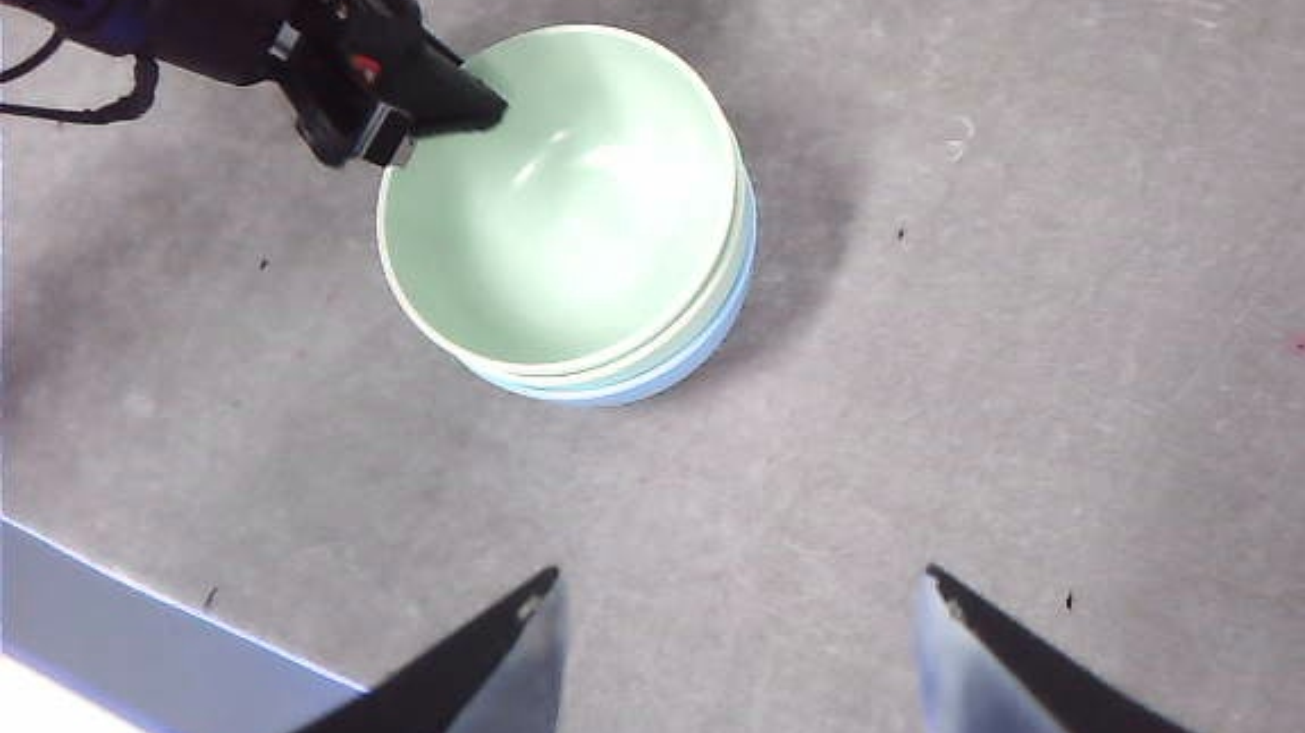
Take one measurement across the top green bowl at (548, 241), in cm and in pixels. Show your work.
Physical size ~ 13.3 cm
Opposite edges: (454, 352), (672, 56)
Apparent size = sqrt((672 - 454)**2 + (352 - 56)**2) = 368 px
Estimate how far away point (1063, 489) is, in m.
0.386
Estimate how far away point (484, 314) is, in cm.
40.2
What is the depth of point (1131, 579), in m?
0.371
